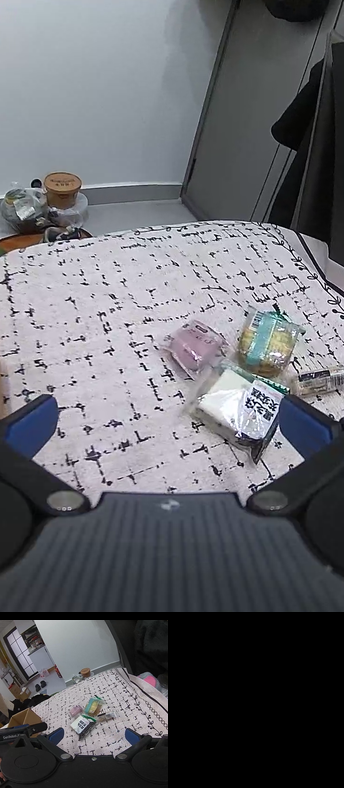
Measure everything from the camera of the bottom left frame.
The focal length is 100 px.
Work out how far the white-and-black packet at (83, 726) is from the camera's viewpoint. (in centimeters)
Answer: roughly 27.0 cm
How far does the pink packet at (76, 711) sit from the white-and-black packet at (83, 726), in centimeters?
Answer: roughly 7.4 cm
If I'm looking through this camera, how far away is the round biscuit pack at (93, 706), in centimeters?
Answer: roughly 29.9 cm
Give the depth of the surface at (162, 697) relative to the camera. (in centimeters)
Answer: roughly 21.0 cm
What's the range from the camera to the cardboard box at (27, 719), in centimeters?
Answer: roughly 31.0 cm
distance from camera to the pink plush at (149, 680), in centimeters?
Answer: roughly 25.0 cm
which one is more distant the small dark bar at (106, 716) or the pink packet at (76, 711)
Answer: the pink packet
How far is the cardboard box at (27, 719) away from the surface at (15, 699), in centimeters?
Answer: roughly 140.6 cm
